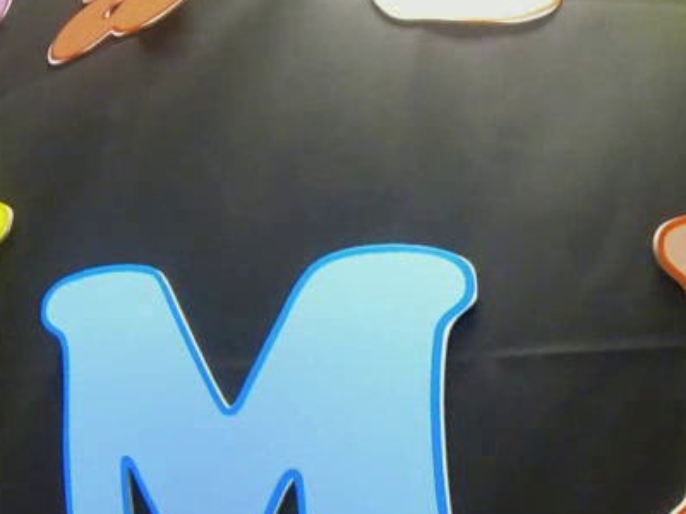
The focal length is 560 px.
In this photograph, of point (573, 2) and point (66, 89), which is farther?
point (66, 89)

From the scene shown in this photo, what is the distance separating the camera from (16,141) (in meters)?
0.491

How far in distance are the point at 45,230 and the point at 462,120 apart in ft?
1.125

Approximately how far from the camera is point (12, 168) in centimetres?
47.6

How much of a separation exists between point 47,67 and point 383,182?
438 millimetres

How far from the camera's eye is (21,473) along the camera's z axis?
372mm

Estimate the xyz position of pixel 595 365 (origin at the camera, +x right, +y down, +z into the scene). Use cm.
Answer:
(15.3, 7.1, 31.1)

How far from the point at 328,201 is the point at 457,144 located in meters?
0.097

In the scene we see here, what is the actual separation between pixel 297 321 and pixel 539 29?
32.3 centimetres

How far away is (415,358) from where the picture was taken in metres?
0.319

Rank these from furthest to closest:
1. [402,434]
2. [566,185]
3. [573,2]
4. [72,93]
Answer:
1. [72,93]
2. [573,2]
3. [566,185]
4. [402,434]

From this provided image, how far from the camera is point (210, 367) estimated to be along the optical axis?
35.6cm

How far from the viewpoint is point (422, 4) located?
44.3 cm

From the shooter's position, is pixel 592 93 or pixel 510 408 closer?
pixel 510 408

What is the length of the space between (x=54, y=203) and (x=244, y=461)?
0.301 meters

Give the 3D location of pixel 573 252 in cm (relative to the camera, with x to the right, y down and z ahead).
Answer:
(14.4, -0.7, 33.6)

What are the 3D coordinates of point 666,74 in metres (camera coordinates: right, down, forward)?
(0.243, -0.184, 0.384)

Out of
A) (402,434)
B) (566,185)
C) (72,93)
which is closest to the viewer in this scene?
(402,434)

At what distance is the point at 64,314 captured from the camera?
38.9cm

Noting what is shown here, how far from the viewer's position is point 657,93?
0.377 metres

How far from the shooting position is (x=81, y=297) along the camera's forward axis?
388mm

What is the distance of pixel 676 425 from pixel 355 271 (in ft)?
0.758

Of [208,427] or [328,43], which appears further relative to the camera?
[328,43]
